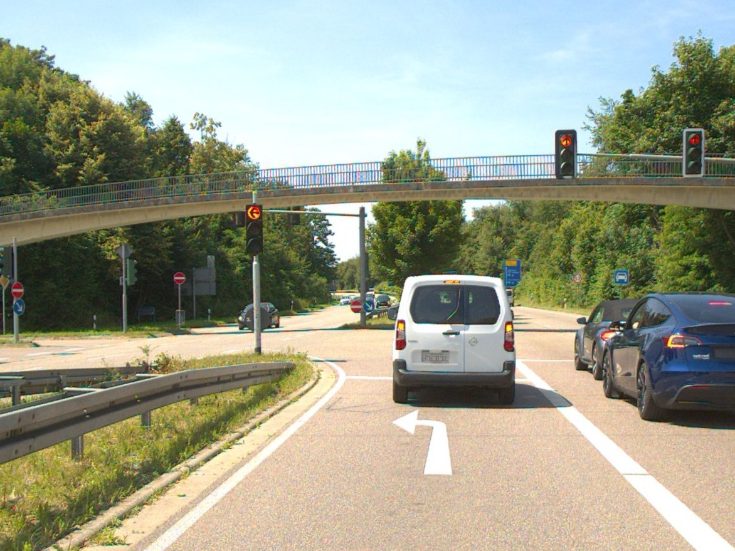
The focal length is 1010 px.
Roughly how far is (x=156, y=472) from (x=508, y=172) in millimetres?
36804

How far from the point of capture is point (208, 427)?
1074 cm

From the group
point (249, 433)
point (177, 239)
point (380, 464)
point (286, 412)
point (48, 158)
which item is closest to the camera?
point (380, 464)

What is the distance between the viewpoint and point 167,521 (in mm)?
6920

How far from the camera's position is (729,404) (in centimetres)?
1190

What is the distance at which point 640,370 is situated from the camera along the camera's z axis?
13033mm

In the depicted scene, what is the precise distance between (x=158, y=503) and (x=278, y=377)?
360 inches

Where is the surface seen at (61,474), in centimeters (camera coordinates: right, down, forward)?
(-241, 149, 803)

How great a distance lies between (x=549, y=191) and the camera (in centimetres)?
4400

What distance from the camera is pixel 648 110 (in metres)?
46.5

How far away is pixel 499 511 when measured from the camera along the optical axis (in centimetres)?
722

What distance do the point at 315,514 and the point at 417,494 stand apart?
3.48 feet

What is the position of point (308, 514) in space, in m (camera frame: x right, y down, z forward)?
(-0.42, 1.61, 7.16)

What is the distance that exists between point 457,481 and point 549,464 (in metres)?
1.29

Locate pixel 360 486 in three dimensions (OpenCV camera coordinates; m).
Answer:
(-0.05, 1.62, 8.12)

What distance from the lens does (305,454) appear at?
9.85 meters

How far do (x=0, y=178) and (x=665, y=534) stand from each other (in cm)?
6116

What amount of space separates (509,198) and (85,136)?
3461 cm

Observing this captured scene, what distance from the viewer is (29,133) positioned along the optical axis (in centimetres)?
6672

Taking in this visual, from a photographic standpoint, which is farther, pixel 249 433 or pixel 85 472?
pixel 249 433

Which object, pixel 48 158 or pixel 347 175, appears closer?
pixel 347 175

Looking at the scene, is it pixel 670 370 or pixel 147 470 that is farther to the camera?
pixel 670 370

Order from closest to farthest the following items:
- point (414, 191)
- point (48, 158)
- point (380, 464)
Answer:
point (380, 464) → point (414, 191) → point (48, 158)
